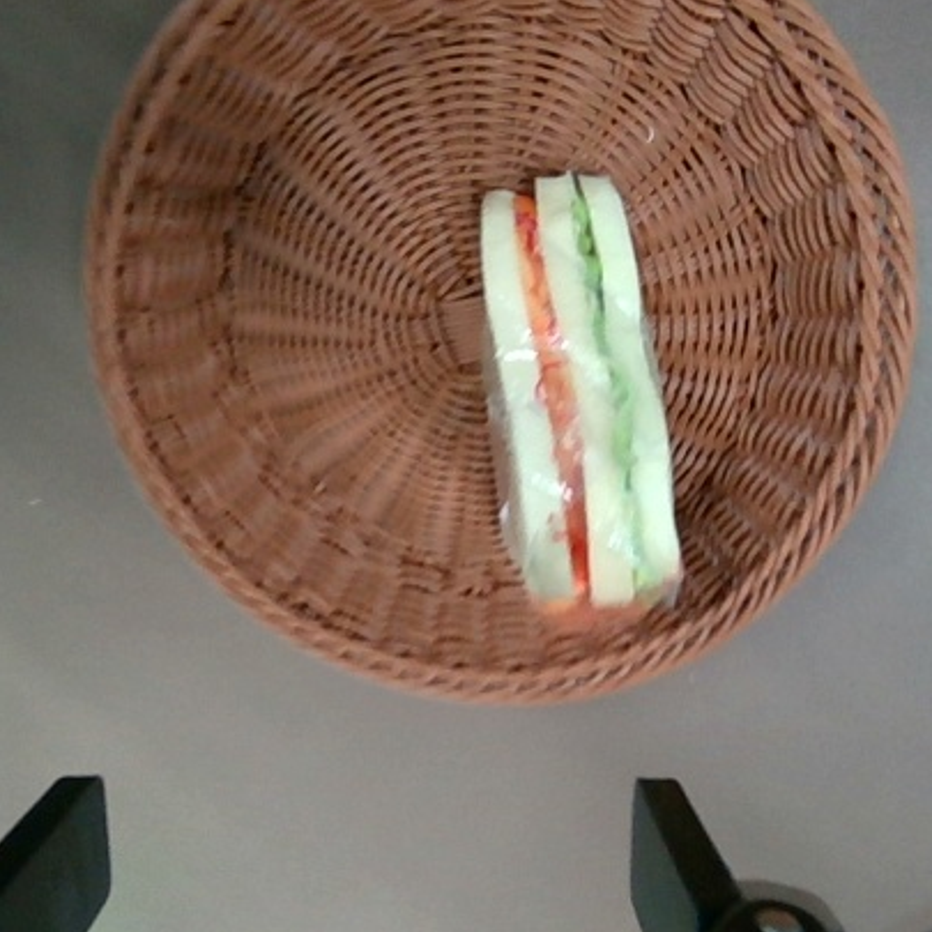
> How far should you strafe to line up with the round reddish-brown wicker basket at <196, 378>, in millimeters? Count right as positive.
-89
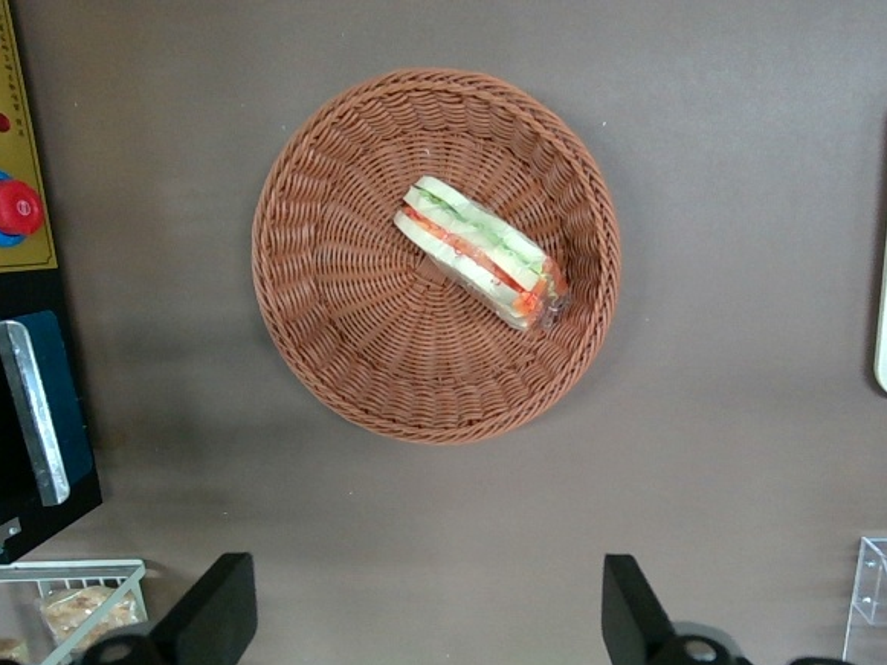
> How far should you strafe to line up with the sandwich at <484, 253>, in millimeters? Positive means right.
+19
